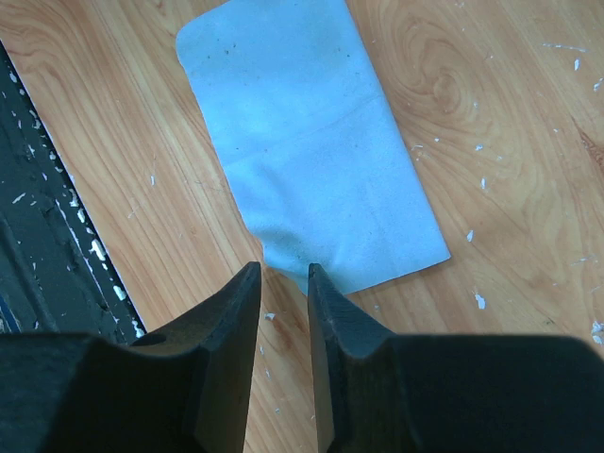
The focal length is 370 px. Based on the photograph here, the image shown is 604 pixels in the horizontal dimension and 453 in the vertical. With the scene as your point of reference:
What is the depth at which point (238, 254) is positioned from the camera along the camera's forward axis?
0.532 feet

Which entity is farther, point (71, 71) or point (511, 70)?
point (71, 71)

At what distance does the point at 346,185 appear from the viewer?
0.495ft

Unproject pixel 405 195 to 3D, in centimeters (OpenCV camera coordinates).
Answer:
(4.2, -1.1, 14.5)

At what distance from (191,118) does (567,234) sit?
0.162 metres

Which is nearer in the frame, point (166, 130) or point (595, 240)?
point (595, 240)

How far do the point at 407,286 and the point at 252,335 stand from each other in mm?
65

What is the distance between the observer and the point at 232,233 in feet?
0.533

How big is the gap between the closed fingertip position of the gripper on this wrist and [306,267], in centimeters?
1.1

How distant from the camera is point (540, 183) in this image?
14.0 cm

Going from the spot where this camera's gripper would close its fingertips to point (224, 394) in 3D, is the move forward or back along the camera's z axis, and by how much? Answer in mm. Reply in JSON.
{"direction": "back", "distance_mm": 67}

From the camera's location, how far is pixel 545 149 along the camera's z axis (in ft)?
0.456

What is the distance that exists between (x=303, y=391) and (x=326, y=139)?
0.354ft

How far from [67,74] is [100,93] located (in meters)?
0.021

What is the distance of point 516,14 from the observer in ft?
0.458

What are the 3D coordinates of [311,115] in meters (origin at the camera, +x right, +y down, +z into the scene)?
(0.005, -0.045, 0.154)

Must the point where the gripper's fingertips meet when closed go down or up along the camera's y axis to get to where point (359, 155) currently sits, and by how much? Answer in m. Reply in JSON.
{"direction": "up", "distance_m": 0.047}

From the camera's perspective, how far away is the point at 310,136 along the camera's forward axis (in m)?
0.154

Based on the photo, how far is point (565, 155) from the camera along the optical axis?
0.138 meters

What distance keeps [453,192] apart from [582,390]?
0.406 feet

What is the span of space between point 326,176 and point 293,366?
83 mm

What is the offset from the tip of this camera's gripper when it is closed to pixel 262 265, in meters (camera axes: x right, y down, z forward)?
(-0.009, -0.001, 0.011)

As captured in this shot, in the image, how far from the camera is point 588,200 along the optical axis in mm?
137

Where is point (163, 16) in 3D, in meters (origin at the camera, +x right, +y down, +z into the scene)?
(-0.062, -0.095, 0.166)

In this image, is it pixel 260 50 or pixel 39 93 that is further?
pixel 39 93
